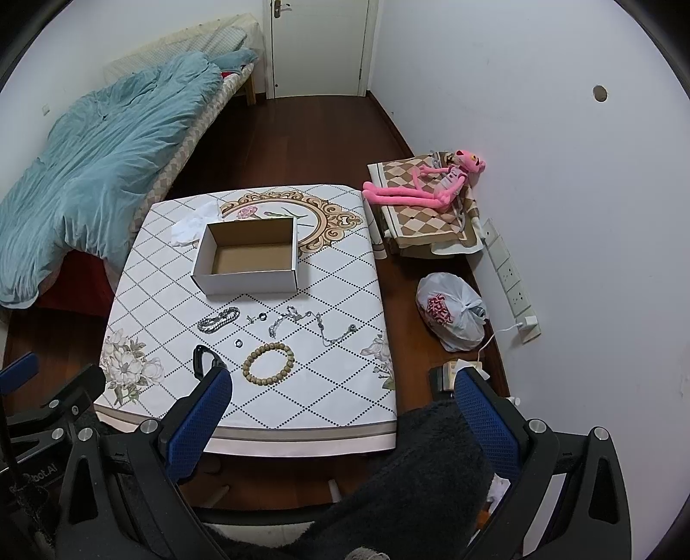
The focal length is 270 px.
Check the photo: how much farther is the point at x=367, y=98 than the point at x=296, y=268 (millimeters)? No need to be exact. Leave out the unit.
1557

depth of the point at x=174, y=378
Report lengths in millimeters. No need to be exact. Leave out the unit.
368

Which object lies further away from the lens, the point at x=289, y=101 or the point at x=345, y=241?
point at x=289, y=101

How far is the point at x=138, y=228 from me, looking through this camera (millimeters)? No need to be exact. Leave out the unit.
547

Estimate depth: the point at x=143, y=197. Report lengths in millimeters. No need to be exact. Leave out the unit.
542

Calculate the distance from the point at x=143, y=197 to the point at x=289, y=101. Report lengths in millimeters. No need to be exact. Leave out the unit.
1954

